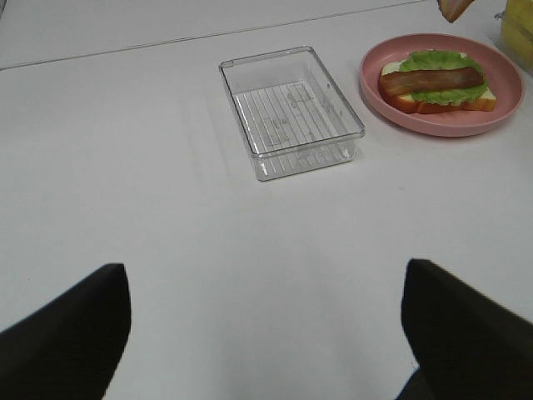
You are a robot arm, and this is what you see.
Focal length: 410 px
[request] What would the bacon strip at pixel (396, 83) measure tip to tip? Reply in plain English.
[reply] close to 12.8 cm
